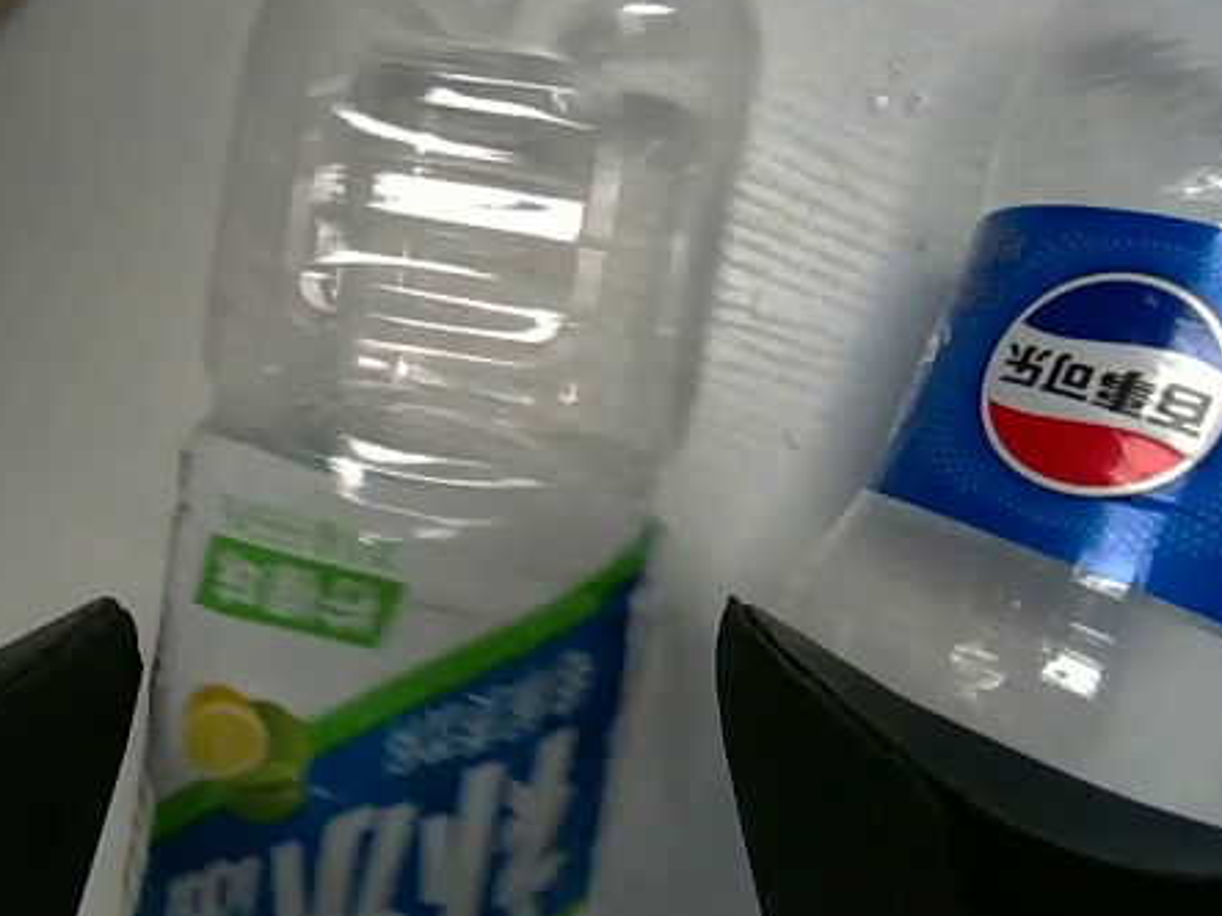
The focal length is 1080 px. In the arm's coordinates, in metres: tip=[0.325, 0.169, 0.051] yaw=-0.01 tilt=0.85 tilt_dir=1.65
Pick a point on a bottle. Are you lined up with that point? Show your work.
Bottle: pixel (489, 108)
Going straight down, the gripper lands at: (423, 630)
Gap right in the image ≈ 0.005 m
Gap up in the image ≈ 0.082 m
Image right, in the arm's axes = (cos(yaw), sin(yaw)) = (cos(-0.01), sin(-0.01)) = (1.000, -0.010)
Image up, in the arm's axes = (-sin(yaw), cos(yaw)) = (0.010, 1.000)
Move = gap right × image right + gap up × image up = 0.005 × (1.000, -0.010) + 0.082 × (0.010, 1.000) = (0.006, 0.082) m
Goal = tip + move = (0.325, 0.169) + (0.006, 0.082) = (0.331, 0.251) m
Distance to move = √(0.006² + 0.082²) = 0.082 m
Lined up (within 0.02 m)? 0.082 ≥ 0.02, so no
